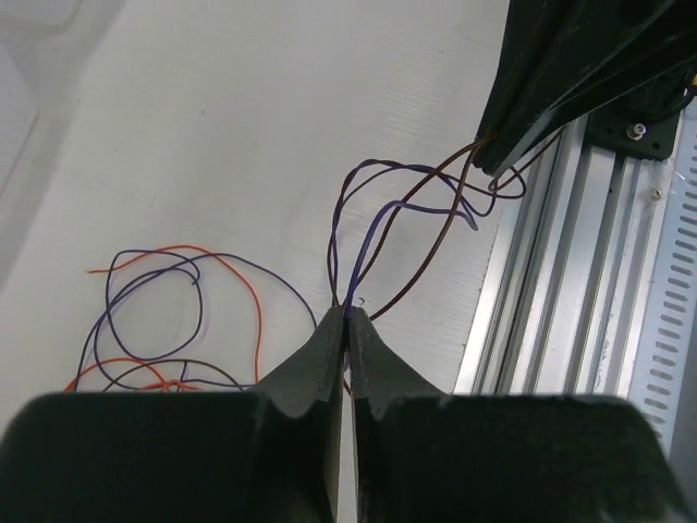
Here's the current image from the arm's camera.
The surface at (386, 318) and the surface at (217, 362) are 0.131 m apart.
The z-distance from the camera to the surface at (560, 247) is 0.343 m.
From the viewpoint of this photo, the surface at (217, 362) is 0.317 m away.
The estimated depth of the surface at (638, 294) from the camera is 0.336 m.
From the lens, the surface at (98, 179) is about 0.338 m away.
